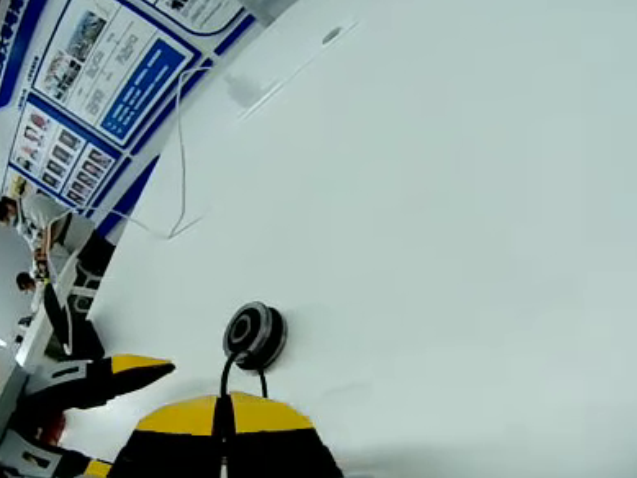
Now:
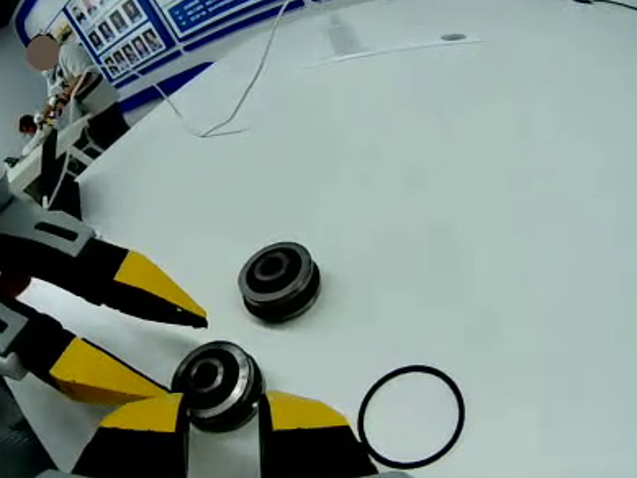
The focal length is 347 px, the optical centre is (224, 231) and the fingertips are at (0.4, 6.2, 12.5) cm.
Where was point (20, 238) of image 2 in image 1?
[46, 388]
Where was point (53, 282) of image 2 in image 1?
[78, 407]
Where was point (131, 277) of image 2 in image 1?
[121, 366]
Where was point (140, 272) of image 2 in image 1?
[125, 362]
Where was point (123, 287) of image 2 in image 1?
[119, 375]
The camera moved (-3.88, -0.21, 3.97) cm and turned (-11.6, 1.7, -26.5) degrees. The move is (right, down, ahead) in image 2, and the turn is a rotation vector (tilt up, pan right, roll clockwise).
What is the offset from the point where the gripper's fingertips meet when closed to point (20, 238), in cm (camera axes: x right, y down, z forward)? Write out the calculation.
Same point in image 1: (46, 388)
Lens distortion: too large to triangulate
Estimated depth ≈ 15.4 cm
Right of the camera ≈ -10.3 cm
Down from the camera ≈ 0.4 cm
From the fingertips = (right, down, depth) - fingertips = (-10.3, 0.4, 15.4) - (0.4, 6.2, 12.5) = (-10.7, -5.8, 2.9) cm
Between the fingers? no
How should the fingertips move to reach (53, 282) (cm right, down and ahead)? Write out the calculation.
Same point in image 1: (78, 407)
Lens distortion: too large to triangulate
Estimated depth ≈ 16.4 cm
Right of the camera ≈ -8.9 cm
Down from the camera ≈ 2.7 cm
From the fingertips = (right, down, depth) - fingertips = (-8.9, 2.7, 16.4) - (0.4, 6.2, 12.5) = (-9.3, -3.5, 3.9) cm
Between the fingers? no
